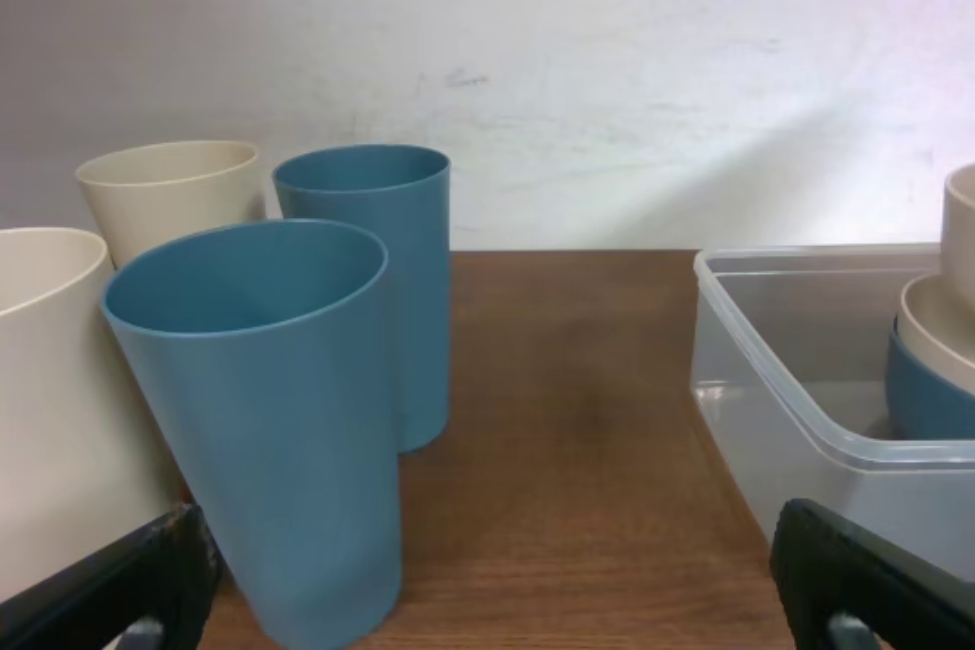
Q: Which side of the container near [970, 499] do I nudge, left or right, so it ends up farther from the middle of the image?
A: left
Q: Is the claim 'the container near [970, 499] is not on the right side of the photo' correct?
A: no
